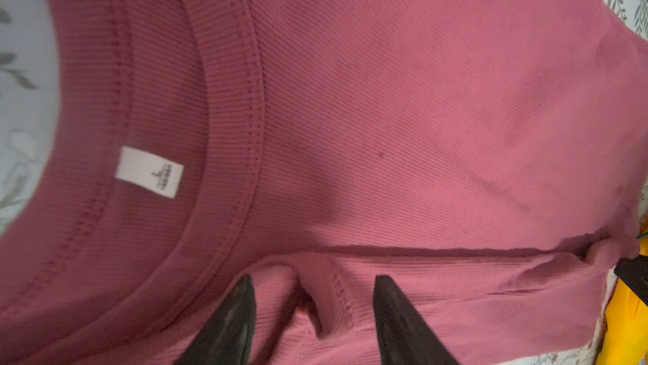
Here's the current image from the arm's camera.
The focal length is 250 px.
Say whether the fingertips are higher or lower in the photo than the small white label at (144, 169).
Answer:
Lower.
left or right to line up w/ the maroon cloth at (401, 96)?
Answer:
Right.
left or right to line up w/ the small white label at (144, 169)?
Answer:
Left.
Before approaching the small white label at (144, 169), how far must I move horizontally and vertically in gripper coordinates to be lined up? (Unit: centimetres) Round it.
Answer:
Left by 6cm, up by 4cm.
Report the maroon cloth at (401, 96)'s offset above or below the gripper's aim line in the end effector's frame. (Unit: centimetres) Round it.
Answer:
Up by 6cm.
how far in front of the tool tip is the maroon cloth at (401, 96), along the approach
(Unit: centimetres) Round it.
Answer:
5cm.
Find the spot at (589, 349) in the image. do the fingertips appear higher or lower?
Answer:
Higher.
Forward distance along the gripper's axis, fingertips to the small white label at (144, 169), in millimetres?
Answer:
12mm.
